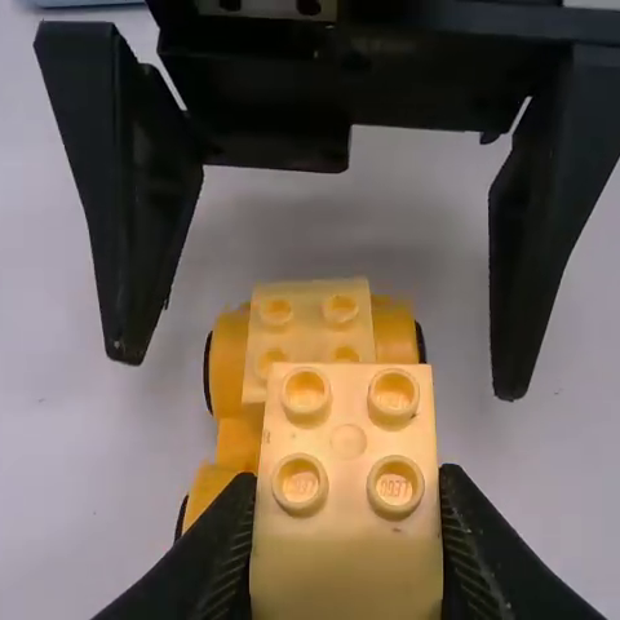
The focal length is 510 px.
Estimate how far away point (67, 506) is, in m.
0.139
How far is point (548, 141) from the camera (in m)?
0.114
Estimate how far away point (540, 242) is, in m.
0.113
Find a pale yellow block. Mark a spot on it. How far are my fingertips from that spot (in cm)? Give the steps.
Where the fingertips would meet: pixel (346, 498), depth ≈ 9.5 cm
Pale yellow block: pixel (346, 526), depth ≈ 8.3 cm
Forward = object depth - fingertip depth = 8.3 - 9.5 = -1.2 cm
Right of the fingertips ≈ 0.0 cm
Down from the fingertips ≈ 0.1 cm
Total distance = √(forward² + right² + down²) = √((-1.2)² + 0.0² + 0.1²) = 1.2 cm
